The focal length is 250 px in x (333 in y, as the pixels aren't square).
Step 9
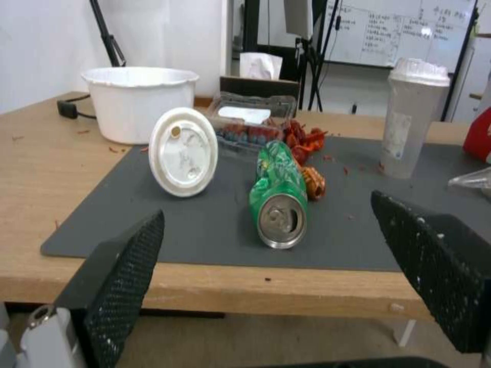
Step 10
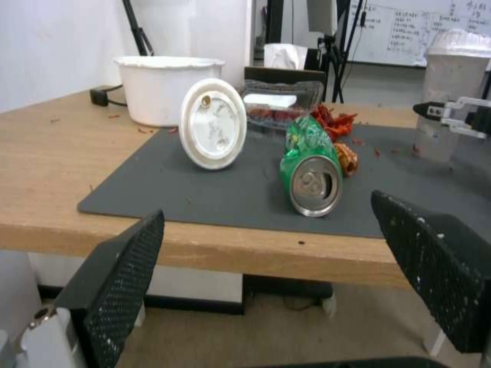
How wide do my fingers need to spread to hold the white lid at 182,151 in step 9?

91 mm

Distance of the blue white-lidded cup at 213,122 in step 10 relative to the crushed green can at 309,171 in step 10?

138 mm

